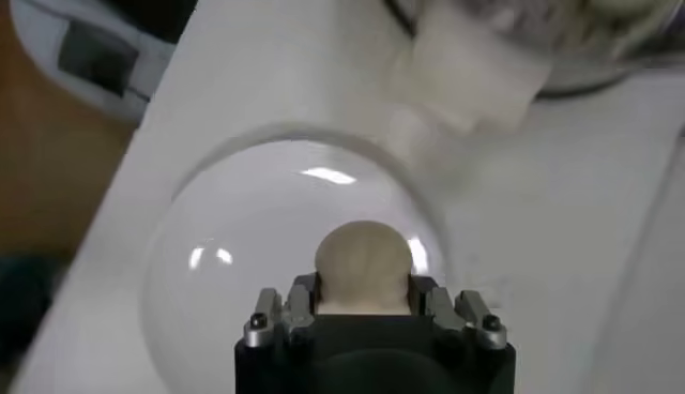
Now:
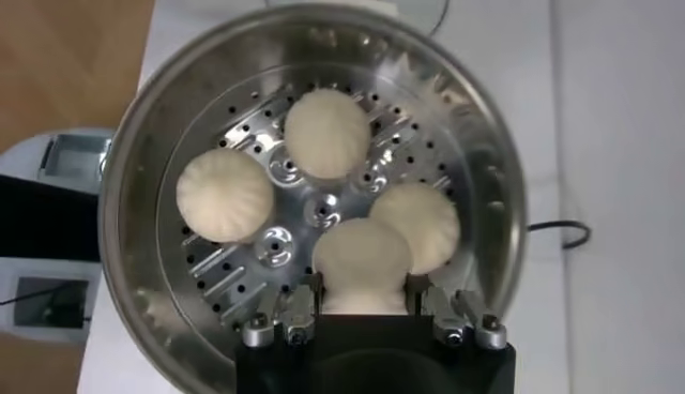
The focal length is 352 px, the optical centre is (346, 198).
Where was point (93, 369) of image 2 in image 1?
[189, 50]
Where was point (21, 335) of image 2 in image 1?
[64, 84]
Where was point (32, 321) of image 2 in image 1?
[77, 72]
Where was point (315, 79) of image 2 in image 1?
out of view
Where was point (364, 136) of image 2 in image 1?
out of view
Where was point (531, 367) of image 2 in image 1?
[611, 220]
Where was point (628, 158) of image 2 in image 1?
out of view
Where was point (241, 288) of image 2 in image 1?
out of view
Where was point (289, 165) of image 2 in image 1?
out of view
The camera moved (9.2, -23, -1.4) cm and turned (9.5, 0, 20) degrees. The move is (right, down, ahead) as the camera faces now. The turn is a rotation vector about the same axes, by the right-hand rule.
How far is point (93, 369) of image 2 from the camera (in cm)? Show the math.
Same point in image 1: (189, 50)
Lens distortion: small
Without the rotation = (189, 50) rotated by (-9.5, 0, -20) degrees = (166, 172)
Parallax in y = 172 - 369 = -197 px
Pixels from centre = 172 - 198 = -26 px
Depth = (focal length · move down - pixels from centre · move ahead) / parallax = (352 · (-23) - (-26) · (-1.4)) / (-197) = (-8096 - 36.4) / (-197) = -8132.4 / (-197) = 41.3 cm
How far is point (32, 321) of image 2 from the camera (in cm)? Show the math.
Same point in image 1: (77, 72)
Lens distortion: small
Without the rotation = (77, 72) rotated by (-9.5, 0, -20) degrees = (67, 229)
Parallax in y = 229 - 321 = -92 px
Pixels from centre = 229 - 198 = 31 px
Depth = (focal length · move down - pixels from centre · move ahead) / parallax = (352 · (-23) - 31 · (-1.4)) / (-92) = (-8096 - (-43.4)) / (-92) = -8052.6 / (-92) = 87.5 cm
